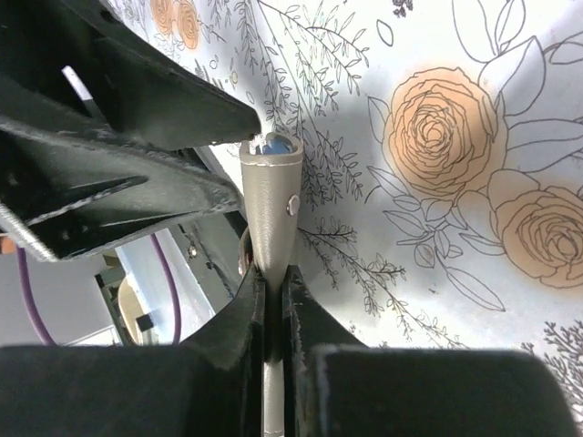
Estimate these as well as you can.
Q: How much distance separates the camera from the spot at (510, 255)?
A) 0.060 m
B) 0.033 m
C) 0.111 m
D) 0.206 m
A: C)
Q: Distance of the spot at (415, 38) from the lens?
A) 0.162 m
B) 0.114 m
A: B)
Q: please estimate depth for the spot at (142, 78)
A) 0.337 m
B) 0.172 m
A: B)
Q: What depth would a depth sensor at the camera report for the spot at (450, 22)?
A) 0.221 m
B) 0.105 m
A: B)
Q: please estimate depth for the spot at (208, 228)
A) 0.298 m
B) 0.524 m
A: A)
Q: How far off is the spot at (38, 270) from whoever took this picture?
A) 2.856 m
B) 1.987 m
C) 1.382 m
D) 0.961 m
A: B)
